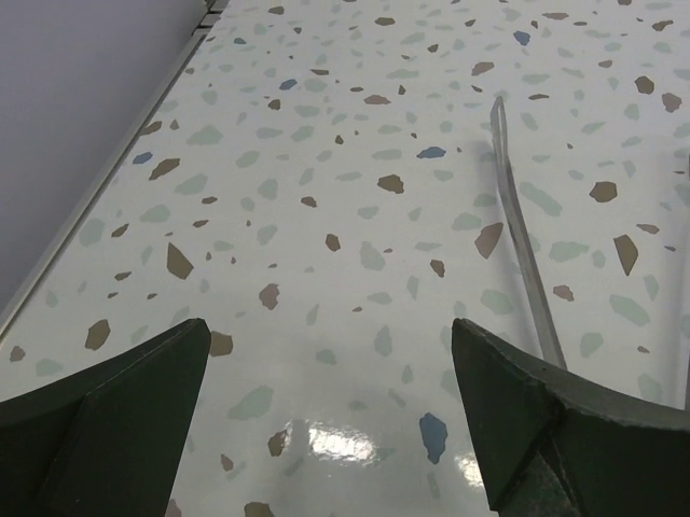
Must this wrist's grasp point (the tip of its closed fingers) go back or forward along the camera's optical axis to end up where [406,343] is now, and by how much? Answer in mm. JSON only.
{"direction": "forward", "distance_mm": 71}

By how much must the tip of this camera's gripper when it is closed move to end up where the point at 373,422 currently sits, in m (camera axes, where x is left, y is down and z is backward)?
(-0.018, 0.052, -0.051)

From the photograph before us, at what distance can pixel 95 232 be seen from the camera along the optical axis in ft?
0.950

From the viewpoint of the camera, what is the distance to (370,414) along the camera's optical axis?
7.94 inches

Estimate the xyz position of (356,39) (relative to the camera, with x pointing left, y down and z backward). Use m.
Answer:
(-0.004, -0.202, -0.378)

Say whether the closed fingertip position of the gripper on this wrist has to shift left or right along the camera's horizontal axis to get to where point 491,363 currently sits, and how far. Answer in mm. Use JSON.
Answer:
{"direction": "right", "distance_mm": 45}

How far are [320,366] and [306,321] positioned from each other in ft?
0.091

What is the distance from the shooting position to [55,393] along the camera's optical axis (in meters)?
0.085

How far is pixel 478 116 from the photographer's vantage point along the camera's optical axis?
304mm

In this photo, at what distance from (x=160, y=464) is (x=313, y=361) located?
11.3 centimetres

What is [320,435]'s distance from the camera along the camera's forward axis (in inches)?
7.84

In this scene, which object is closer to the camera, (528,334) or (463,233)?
(528,334)

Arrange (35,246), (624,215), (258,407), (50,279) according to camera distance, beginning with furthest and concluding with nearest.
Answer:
1. (35,246)
2. (50,279)
3. (624,215)
4. (258,407)

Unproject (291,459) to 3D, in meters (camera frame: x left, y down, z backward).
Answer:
(0.028, 0.092, -0.195)

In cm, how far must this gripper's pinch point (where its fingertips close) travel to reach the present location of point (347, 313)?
8.4

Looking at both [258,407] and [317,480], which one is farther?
[258,407]

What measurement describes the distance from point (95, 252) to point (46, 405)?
0.770 ft

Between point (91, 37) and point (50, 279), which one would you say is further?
point (91, 37)

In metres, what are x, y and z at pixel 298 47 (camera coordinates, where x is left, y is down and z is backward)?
(0.049, -0.196, -0.382)

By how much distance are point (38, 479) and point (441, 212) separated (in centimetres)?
23.1

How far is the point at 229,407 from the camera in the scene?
0.212 metres

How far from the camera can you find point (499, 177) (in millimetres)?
270

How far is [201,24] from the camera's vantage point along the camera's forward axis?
1.531ft

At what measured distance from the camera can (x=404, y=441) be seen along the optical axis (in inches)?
7.62

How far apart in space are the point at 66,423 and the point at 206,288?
0.601 feet

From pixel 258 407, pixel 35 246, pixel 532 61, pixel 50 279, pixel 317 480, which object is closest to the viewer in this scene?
pixel 317 480

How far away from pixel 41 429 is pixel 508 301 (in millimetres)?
207
